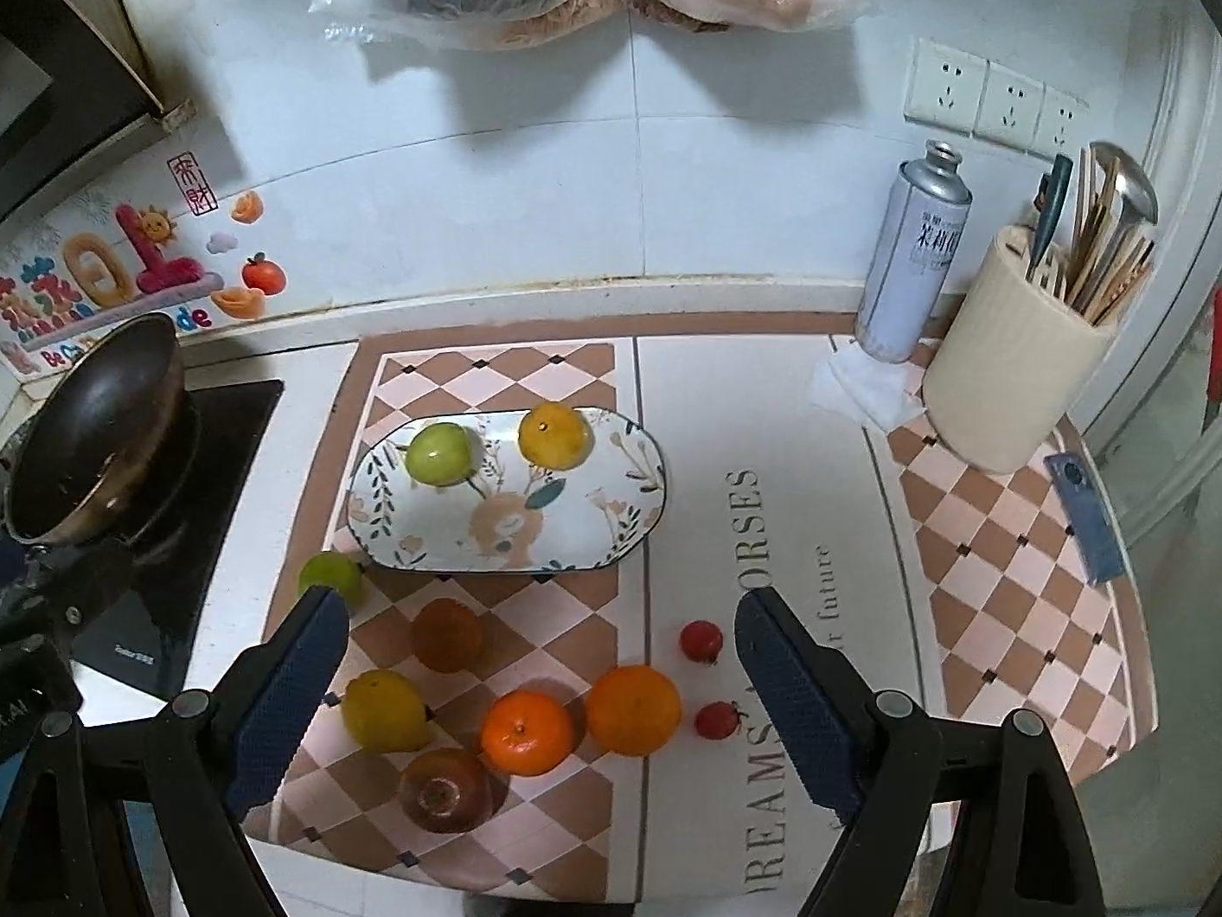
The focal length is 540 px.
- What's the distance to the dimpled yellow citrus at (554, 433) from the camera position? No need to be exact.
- about 43 cm
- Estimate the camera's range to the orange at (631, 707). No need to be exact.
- about 31 cm
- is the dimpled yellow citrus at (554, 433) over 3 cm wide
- yep
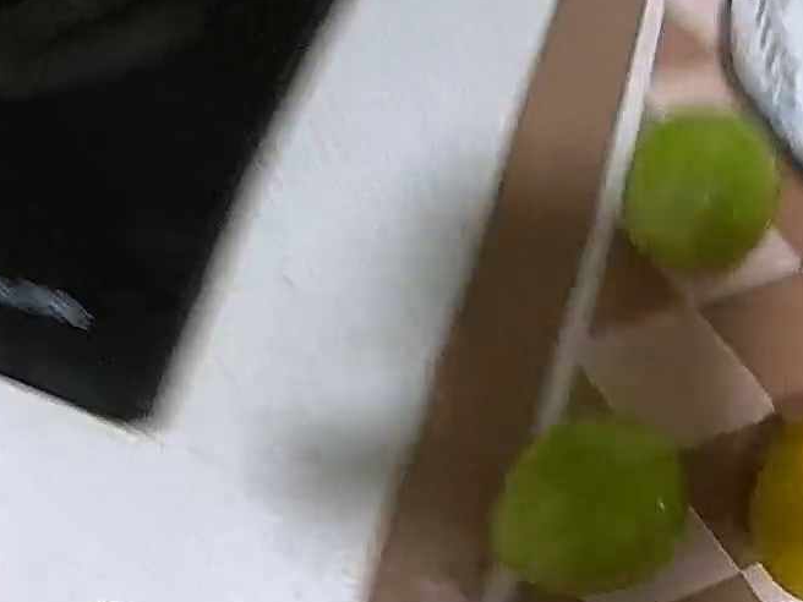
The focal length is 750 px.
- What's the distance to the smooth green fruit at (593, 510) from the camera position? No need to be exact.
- about 20 cm
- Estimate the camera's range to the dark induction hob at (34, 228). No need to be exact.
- about 28 cm
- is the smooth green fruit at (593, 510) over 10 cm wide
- nope
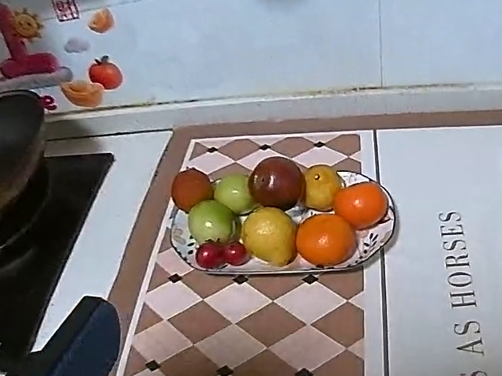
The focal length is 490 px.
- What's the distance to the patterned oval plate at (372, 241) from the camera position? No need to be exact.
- about 57 cm
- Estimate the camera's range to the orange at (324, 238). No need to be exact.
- about 53 cm
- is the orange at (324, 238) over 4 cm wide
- yep
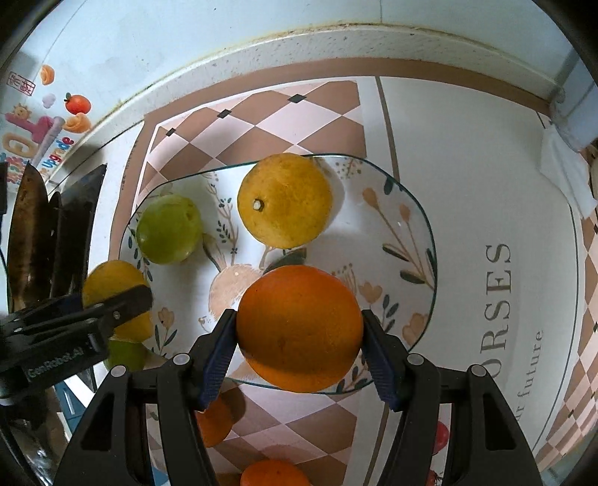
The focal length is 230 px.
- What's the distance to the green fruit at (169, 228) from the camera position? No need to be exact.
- about 15 cm
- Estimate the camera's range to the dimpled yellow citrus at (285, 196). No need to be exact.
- about 11 cm
